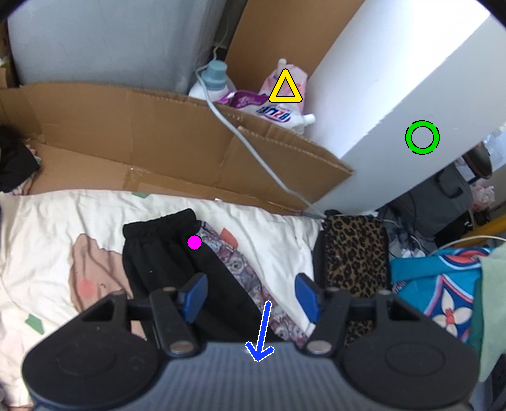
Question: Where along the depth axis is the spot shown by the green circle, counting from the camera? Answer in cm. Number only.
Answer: 32.3

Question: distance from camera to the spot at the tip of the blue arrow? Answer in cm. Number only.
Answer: 5.1

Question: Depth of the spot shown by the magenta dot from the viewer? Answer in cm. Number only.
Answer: 44.8

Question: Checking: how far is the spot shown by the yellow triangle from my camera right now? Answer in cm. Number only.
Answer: 48.6

